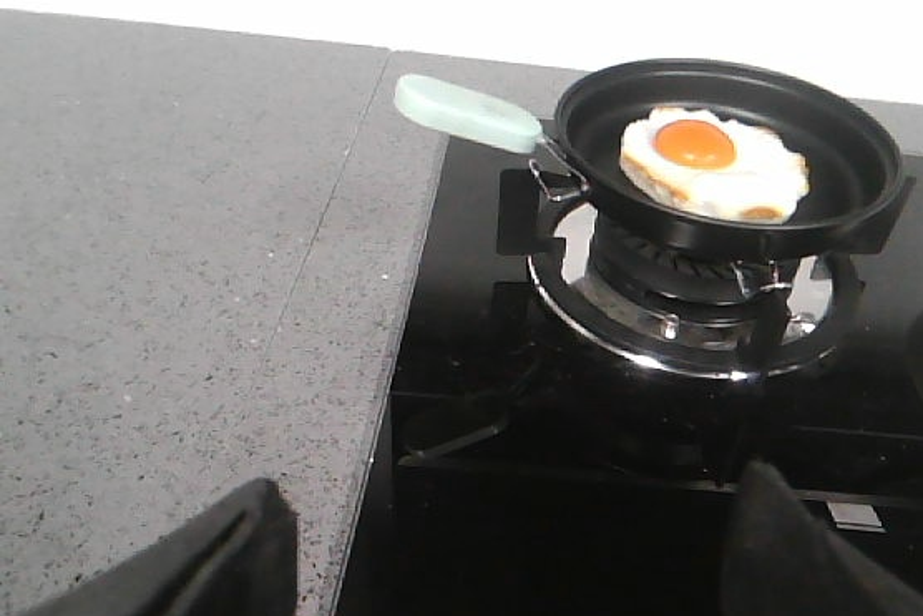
[request] If the pale green handle is struck on the side facing toward the fried egg seen at <703, 165>, which way does it get knocked from the camera's view, right or left?
A. left
B. right
[reply] A.
[request] Putting the fried egg seen at <703, 165> and the pale green handle in a lunchbox without changing their sideways order in the image, on which side does the fried egg seen at <703, 165> end up: left or right?
A. right
B. left
[reply] A.
[request] To group a napkin with the black frying pan seen at <842, 166>, which side of the photo, right or left, should it be placed on?
A. right
B. left
[reply] A.
[request] If the black frying pan seen at <842, 166> were pushed a little toward the right edge of the frame, would it get farther from the centre?
A. no
B. yes
[reply] B.
